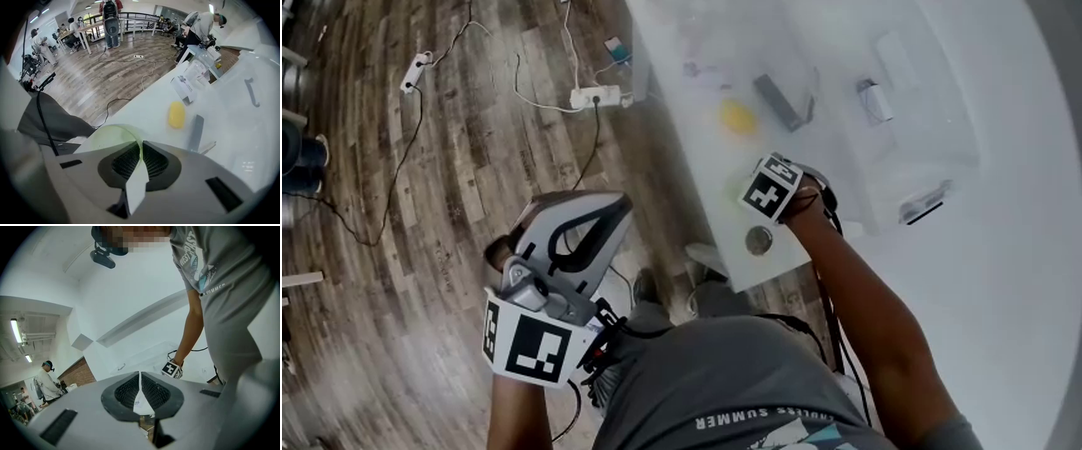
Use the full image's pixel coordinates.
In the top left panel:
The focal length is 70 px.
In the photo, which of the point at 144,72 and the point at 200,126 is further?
the point at 144,72

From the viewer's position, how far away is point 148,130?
0.189 metres

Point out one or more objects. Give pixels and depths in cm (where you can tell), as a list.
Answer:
- pale green translucent plastic cup (109,137)
- white table (149,101): 21.7 cm

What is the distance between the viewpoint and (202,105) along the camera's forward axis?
0.242 metres

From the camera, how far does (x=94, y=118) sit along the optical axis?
0.893 metres

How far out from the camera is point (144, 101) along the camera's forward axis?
215 mm

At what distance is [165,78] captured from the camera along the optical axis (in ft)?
0.856

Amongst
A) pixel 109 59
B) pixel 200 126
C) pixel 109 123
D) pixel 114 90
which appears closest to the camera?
pixel 109 123

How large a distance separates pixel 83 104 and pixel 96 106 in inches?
10.49

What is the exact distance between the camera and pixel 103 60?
1.223 m

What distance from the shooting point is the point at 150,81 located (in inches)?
47.46

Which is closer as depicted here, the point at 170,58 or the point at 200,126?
the point at 200,126

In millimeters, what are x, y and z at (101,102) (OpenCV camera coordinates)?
(-615, -128, 972)

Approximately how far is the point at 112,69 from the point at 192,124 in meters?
1.531

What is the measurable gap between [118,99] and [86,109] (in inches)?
21.54

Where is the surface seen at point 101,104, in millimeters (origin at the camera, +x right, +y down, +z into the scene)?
(-609, -99, 965)

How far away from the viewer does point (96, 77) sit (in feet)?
3.541

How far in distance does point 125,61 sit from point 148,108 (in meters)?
1.589
